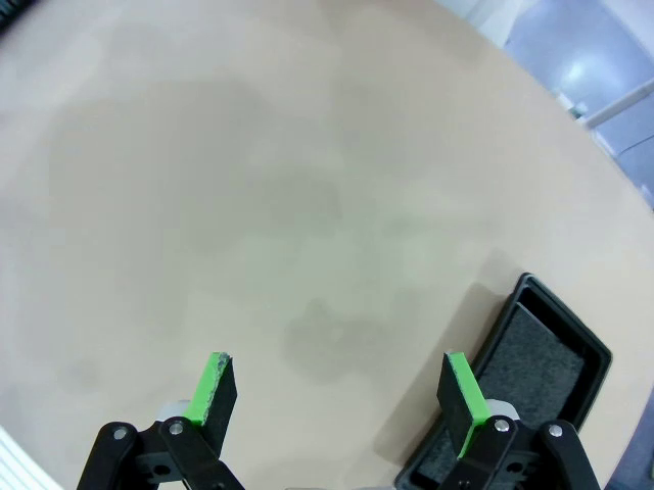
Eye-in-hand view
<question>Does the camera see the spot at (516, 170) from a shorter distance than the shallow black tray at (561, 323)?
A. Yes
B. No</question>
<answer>B</answer>
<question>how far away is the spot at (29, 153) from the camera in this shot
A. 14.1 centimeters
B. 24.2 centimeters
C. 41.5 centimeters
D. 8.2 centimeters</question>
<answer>B</answer>
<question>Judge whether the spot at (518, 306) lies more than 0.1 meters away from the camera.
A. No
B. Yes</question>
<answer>B</answer>
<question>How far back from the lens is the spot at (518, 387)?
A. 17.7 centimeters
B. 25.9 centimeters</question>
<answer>B</answer>
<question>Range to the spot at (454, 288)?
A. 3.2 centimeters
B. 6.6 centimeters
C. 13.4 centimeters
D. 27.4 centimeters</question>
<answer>D</answer>
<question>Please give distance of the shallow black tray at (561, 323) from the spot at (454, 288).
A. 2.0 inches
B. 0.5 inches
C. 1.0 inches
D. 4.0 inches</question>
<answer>D</answer>
